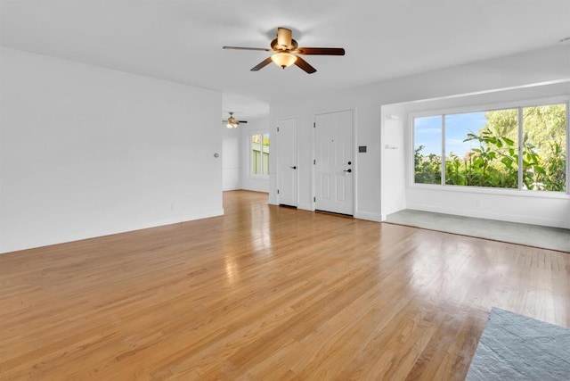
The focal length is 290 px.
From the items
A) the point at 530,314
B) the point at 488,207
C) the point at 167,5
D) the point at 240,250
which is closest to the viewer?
the point at 530,314

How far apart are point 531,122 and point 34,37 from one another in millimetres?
7509

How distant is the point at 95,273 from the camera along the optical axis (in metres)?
3.08

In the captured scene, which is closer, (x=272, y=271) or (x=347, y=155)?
(x=272, y=271)

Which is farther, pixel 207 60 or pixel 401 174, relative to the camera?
pixel 401 174

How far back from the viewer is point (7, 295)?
2.58m

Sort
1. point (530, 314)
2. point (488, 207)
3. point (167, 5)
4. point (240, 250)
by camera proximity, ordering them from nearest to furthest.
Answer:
point (530, 314)
point (167, 5)
point (240, 250)
point (488, 207)

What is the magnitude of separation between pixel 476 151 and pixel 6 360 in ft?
23.3

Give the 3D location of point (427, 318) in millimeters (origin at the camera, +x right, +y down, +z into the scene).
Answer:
(1045, 943, 2146)

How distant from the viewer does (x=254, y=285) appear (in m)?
2.71

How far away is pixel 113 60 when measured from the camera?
4.21m

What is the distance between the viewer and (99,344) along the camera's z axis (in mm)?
1865

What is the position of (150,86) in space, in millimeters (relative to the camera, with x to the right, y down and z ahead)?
(-2334, -1815, 5082)

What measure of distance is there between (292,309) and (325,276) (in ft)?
2.41

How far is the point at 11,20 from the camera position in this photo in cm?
304

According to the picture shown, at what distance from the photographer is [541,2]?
2.74 meters

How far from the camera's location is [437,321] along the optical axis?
211 centimetres

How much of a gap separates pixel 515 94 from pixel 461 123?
39.0 inches

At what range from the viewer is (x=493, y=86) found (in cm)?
418

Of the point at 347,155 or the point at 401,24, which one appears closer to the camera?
the point at 401,24

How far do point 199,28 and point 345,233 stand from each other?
3.44 m

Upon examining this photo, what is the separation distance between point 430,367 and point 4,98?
17.5 ft

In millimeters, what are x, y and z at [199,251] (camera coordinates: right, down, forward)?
(-1107, 788, 3797)
